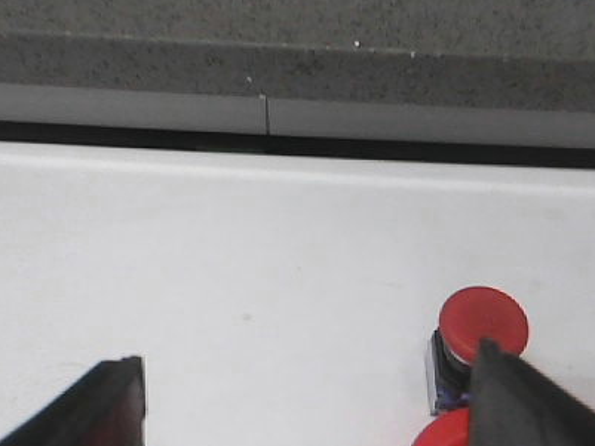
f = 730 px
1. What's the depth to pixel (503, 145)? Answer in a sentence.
Pixel (503, 145) sits 47.4 centimetres from the camera.
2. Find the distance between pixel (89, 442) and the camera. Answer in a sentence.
The depth of pixel (89, 442) is 9.2 centimetres.
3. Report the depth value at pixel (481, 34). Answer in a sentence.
Measured from the camera, pixel (481, 34) is 39.2 centimetres away.
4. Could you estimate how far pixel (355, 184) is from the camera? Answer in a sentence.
Looking through the camera, pixel (355, 184) is about 45.7 centimetres away.
